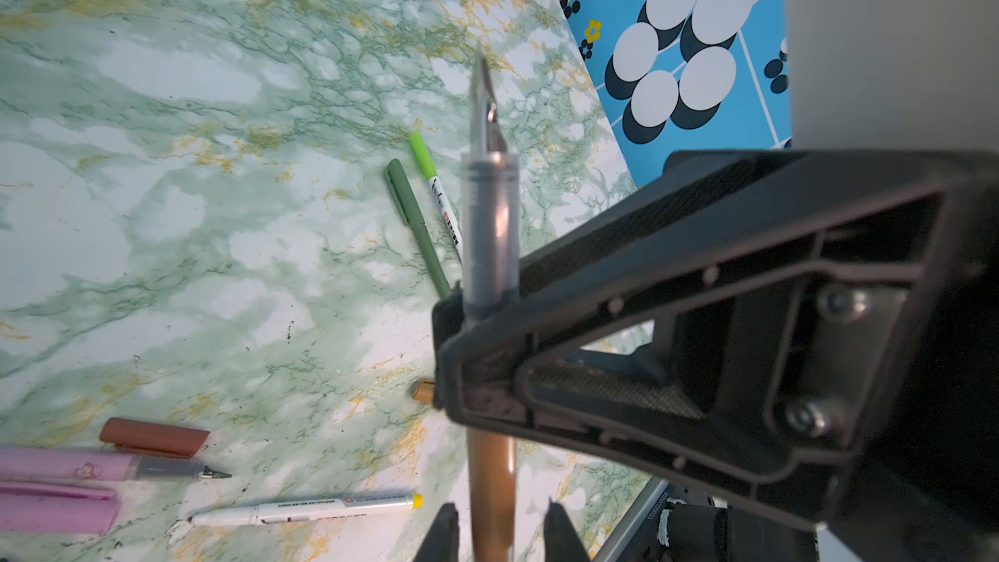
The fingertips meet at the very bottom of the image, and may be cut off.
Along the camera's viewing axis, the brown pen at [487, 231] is seven centimetres out.
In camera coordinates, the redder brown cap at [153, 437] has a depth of nineteen centimetres.
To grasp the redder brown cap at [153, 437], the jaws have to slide left.
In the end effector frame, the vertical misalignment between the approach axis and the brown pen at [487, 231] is seven centimetres up.
